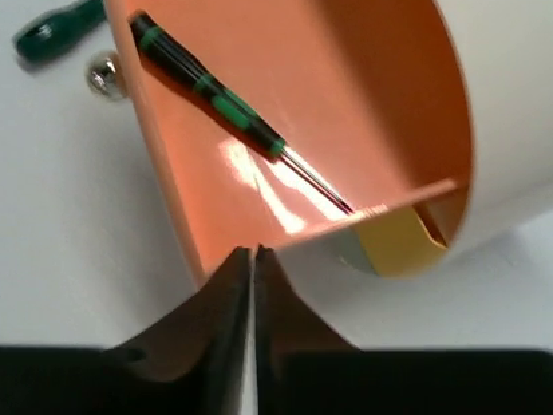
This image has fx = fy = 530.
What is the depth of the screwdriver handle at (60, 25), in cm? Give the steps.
True span ~ 3.4 cm
Edge pixels: (52, 9), (71, 47)
Span in pixels = sqrt((71 - 52)**2 + (47 - 9)**2) = 42 px
Depth = focal length * true span / span in pixels = 530 * 3.4 / 42 = 42.9 cm
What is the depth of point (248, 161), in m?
0.25
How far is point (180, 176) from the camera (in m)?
0.24
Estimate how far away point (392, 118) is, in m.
0.26
